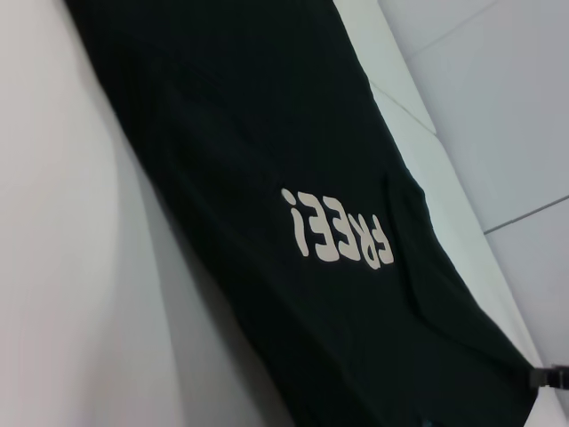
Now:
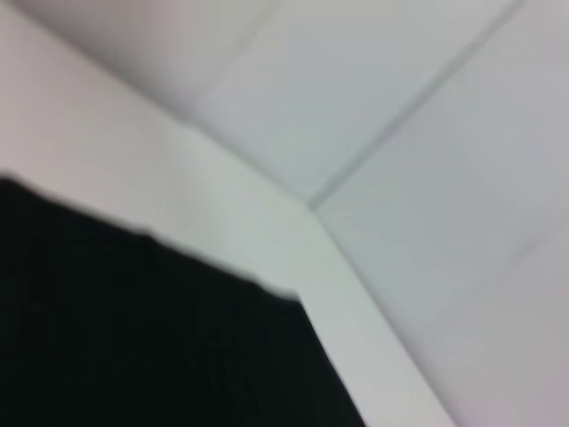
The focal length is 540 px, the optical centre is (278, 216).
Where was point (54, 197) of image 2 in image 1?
out of view
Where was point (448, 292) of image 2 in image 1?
[453, 0]
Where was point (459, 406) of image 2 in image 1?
[434, 102]
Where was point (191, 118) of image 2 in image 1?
out of view
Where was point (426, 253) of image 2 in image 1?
out of view
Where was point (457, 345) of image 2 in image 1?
[447, 49]
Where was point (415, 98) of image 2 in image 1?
out of view
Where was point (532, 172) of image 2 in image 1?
out of view
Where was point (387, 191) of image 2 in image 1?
out of view
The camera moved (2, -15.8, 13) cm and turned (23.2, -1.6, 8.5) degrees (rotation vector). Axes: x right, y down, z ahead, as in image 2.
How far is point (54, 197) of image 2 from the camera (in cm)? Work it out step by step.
Same point in image 1: out of view, so can't triangulate
Depth by eye ≈ 48.9 cm
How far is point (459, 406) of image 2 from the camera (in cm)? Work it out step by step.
Same point in image 1: (434, 102)
Lens distortion: small
With the camera's turn undone = (434, 102) rotated by (-23.2, 1.6, -8.5) degrees = (447, 300)
Disparity in y = 300 − 406 = -106 px
Pixels from centre = 300 − 216 = 84 px
Depth = (focal length × move down − pixels from centre × move ahead) ÷ disparity = (540 × (-15.8) − 84 × 13) ÷ (-106) = (-8532 − 1092) ÷ (-106) = -9624 ÷ (-106) = 90.8 cm
